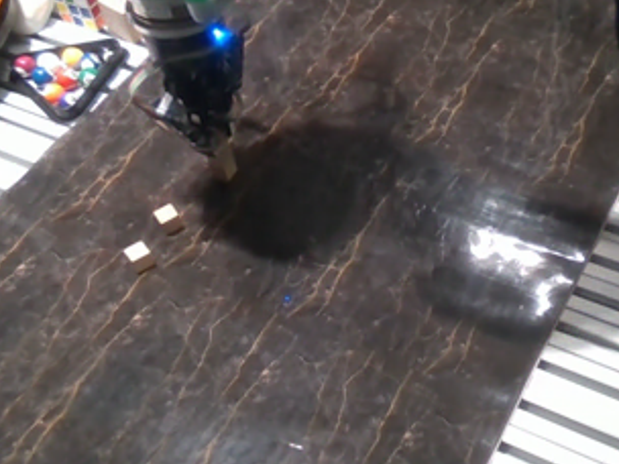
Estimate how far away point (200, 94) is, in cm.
90.6
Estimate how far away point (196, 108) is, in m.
0.93
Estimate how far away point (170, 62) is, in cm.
86.1
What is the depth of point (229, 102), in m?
0.97
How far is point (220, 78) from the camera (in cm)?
92.9
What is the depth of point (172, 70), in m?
0.87
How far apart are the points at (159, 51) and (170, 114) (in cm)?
6.0
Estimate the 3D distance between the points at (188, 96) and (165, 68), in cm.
3.9
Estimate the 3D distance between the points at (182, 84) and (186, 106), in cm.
4.9
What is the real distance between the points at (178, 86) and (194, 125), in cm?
6.3
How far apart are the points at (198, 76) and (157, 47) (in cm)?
5.8
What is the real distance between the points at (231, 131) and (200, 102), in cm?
8.5
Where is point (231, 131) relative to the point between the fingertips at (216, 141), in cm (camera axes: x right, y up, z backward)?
1.5, 1.1, -0.2
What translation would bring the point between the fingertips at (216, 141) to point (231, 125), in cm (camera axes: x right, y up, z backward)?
1.6, 1.7, 0.5
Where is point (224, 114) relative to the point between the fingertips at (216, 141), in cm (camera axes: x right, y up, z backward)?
1.2, 2.7, 1.5
